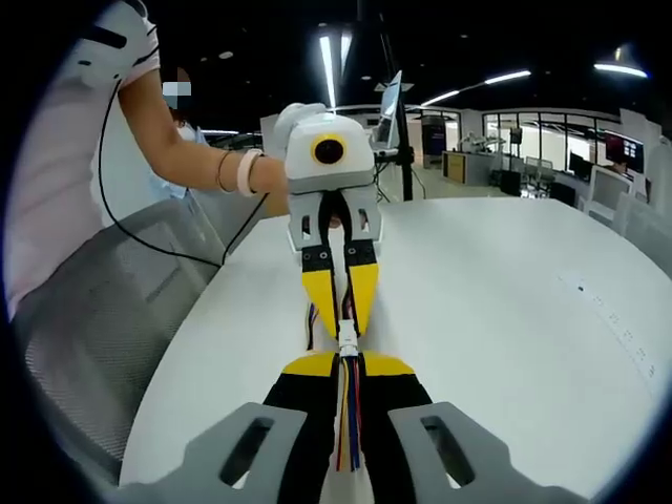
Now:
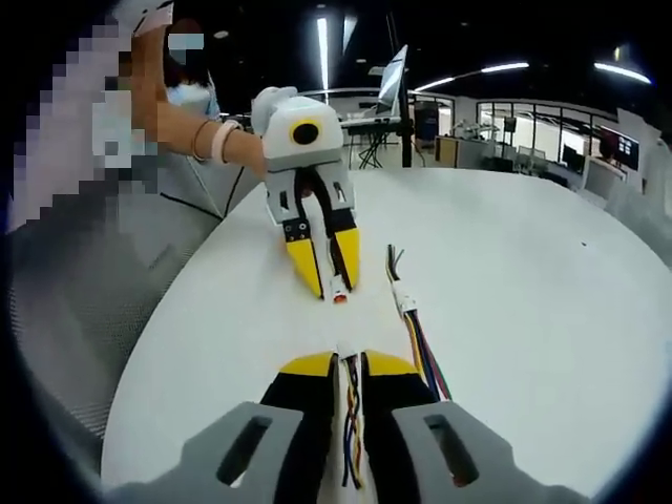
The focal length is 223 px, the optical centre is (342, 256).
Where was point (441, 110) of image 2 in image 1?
[448, 124]
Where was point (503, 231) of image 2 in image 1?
[493, 281]
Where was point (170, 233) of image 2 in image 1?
[171, 283]
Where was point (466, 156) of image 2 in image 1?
[474, 171]
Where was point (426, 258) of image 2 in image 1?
[402, 324]
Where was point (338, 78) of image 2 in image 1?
[343, 96]
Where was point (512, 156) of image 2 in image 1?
[520, 168]
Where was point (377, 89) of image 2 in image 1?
[384, 106]
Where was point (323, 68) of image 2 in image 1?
[329, 85]
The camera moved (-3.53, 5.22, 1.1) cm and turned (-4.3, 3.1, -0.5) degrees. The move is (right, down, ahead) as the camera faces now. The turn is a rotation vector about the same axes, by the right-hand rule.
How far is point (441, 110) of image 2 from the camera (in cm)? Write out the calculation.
Match in image 1: (448, 124)
Lens distortion: too large to triangulate
Estimated depth ≈ 492.6 cm
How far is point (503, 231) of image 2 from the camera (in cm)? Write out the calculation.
Match in image 1: (493, 281)
Lens distortion: too large to triangulate
Estimated depth ≈ 25.2 cm
